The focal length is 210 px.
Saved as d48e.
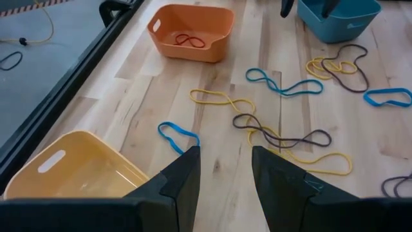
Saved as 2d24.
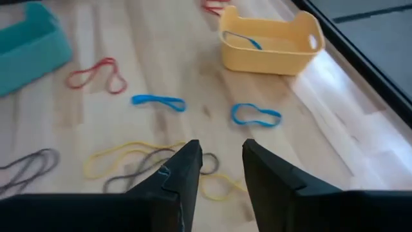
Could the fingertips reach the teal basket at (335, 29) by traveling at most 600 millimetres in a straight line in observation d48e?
yes

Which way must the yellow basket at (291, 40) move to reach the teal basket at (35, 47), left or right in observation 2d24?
left

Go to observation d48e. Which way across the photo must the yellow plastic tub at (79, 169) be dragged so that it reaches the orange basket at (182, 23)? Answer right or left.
right

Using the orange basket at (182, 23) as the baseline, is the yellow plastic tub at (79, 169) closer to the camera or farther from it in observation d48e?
closer

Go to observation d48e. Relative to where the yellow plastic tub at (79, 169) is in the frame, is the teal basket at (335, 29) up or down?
up

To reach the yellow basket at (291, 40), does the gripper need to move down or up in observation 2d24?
up

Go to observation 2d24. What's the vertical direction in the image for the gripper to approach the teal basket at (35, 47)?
up

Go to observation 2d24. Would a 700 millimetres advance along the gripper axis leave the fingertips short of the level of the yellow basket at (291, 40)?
no

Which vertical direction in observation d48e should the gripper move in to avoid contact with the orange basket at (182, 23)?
down

